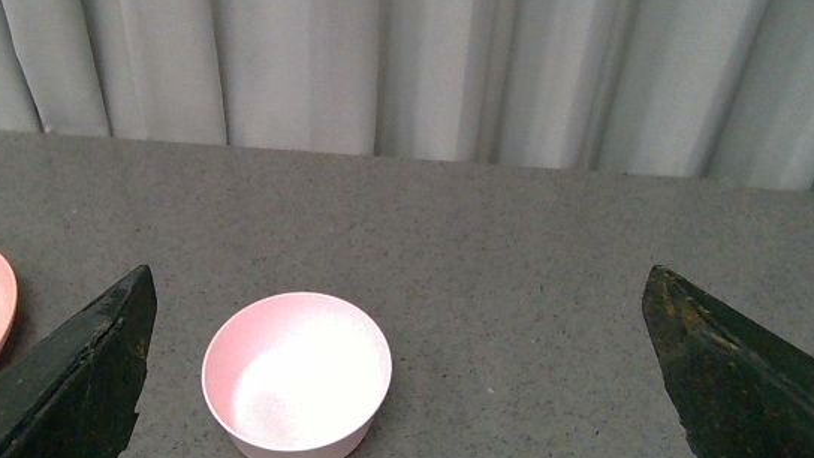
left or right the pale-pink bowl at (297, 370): left
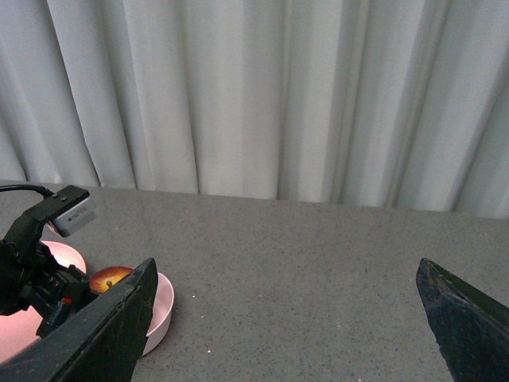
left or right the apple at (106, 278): left
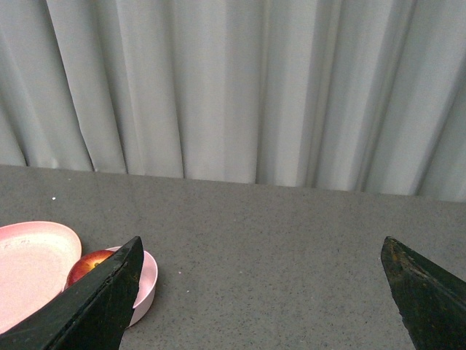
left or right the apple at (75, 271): left
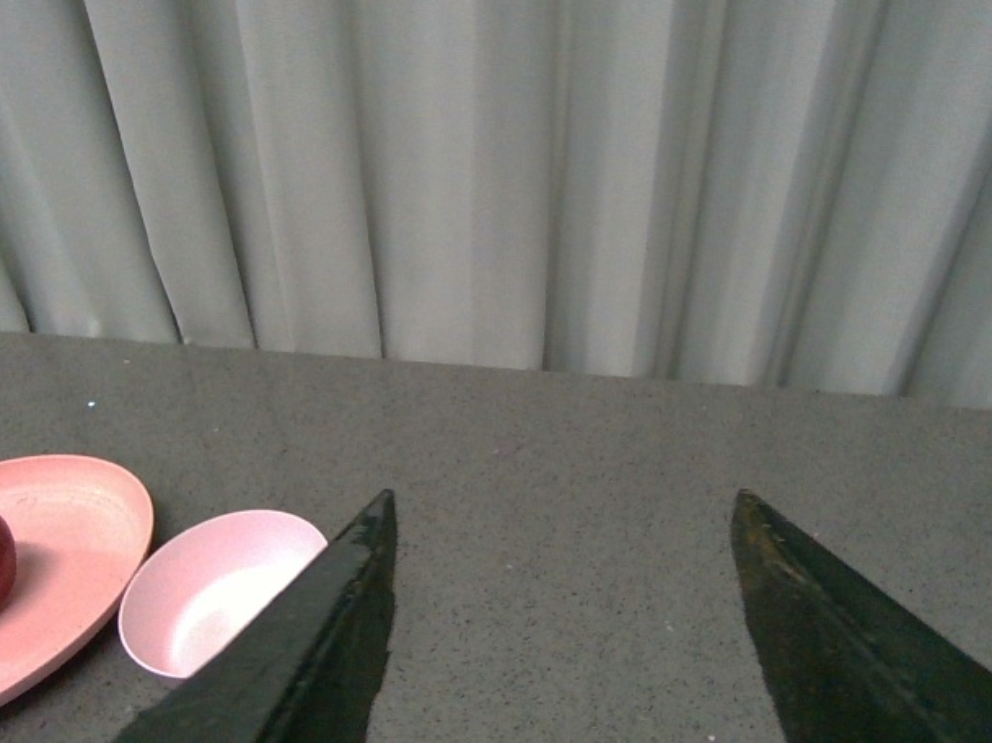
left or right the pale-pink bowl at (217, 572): left
